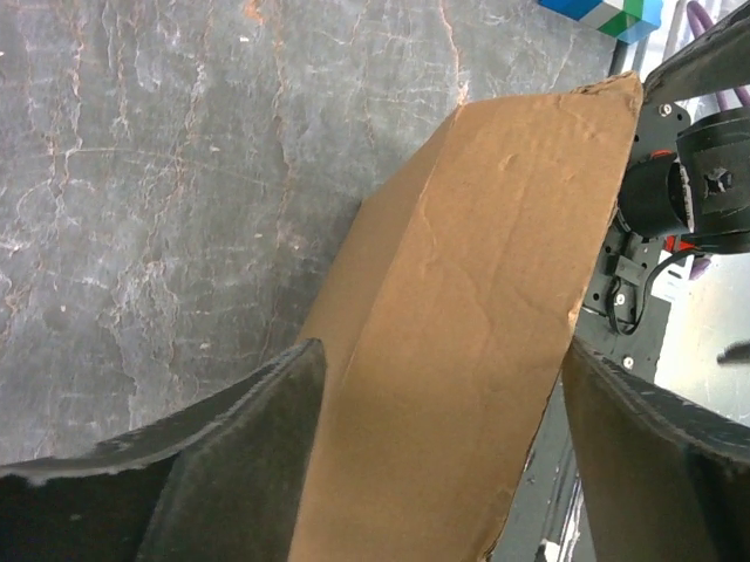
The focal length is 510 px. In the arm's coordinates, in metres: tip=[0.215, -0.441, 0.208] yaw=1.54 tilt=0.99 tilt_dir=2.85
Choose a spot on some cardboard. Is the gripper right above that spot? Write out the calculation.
Cardboard: at (441, 321)
Where the gripper would land: (440, 345)
Offset right in the image ~ -0.002 m
Offset up in the image ~ 0.008 m
Image right, in the arm's axes = (cos(yaw), sin(yaw)) = (cos(1.54), sin(1.54)) = (0.031, 1.000)
Image up, in the arm's axes = (-sin(yaw), cos(yaw)) = (-1.000, 0.031)
Move = offset right * image right + offset up * image up = -0.002 * (0.031, 1.000) + 0.008 * (-1.000, 0.031) = (-0.008, -0.002) m
New position = tip + move = (0.215, -0.441) + (-0.008, -0.002) = (0.207, -0.443) m
Length of the move = sqrt((-0.008)**2 + (-0.002)**2) = 0.008 m
Lined up (within 0.02 m)? 0.008 < 0.02, so yes
